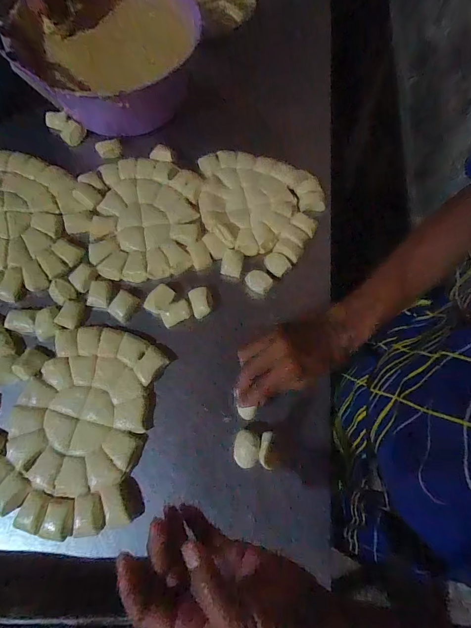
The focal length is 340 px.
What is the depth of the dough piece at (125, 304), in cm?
48.0
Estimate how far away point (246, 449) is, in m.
0.412
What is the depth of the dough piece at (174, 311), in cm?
47.9
